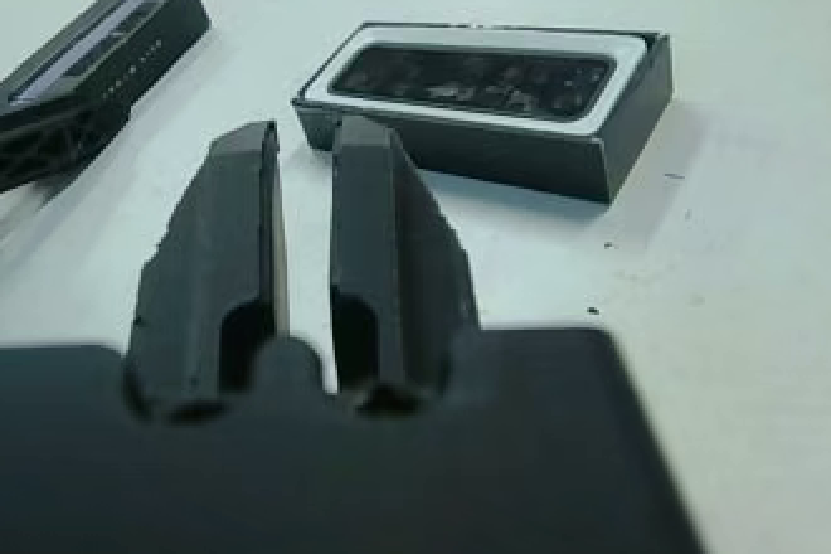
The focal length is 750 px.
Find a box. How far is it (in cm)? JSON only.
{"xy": [497, 147], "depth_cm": 20.3}
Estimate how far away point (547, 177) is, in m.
0.20
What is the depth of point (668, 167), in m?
0.20
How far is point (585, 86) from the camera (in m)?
0.20
